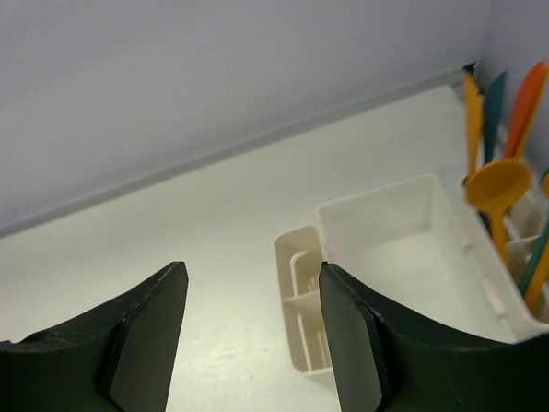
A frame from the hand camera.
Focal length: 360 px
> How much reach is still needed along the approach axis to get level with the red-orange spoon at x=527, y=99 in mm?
154
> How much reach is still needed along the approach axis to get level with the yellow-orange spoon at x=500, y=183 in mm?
94
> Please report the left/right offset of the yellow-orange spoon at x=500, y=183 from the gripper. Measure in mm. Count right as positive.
165
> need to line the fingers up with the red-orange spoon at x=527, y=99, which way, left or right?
right
